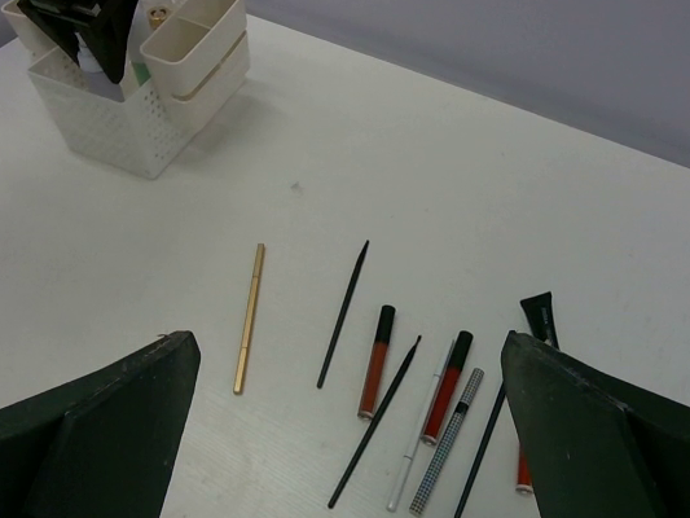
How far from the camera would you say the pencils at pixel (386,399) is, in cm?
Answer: 41.4 centimetres
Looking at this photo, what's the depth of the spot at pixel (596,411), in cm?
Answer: 9.0 centimetres
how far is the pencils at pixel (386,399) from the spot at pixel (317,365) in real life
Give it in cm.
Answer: 6.4 centimetres
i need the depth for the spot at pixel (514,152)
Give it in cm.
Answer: 59.3 centimetres
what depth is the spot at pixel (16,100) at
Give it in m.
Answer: 0.624 metres
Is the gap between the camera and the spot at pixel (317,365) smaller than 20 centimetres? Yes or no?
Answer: no
